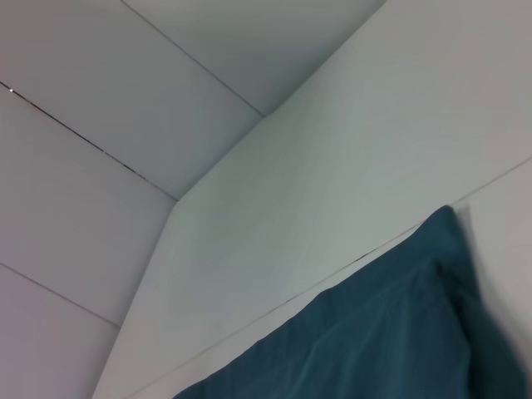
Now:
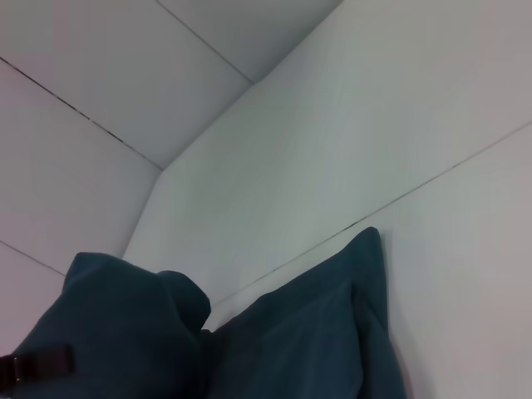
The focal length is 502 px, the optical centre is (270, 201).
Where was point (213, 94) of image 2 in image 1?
[225, 126]
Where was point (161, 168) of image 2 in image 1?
[175, 198]
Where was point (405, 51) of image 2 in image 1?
[410, 86]
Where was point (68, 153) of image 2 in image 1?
[85, 186]
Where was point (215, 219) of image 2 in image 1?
[228, 249]
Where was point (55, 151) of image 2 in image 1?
[72, 184]
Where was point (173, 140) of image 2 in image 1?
[186, 171]
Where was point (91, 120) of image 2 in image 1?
[106, 153]
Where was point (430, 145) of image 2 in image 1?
[436, 178]
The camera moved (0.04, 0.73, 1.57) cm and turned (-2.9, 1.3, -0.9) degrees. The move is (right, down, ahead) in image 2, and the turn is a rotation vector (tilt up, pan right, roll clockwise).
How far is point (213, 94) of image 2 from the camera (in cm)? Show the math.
Match in image 1: (225, 126)
Lens distortion: small
Without the rotation = (225, 126) rotated by (2.9, -1.3, 0.9) degrees = (214, 99)
Parallax in y = 99 - 94 = 5 px, too small to triangulate
Depth by eye ≈ 112.1 cm
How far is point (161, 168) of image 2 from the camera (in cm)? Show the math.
Match in image 1: (175, 198)
Lens distortion: small
Without the rotation = (175, 198) rotated by (2.9, -1.3, 0.9) degrees = (163, 171)
Parallax in y = 171 - 168 = 3 px, too small to triangulate
Depth by eye ≈ 131.1 cm
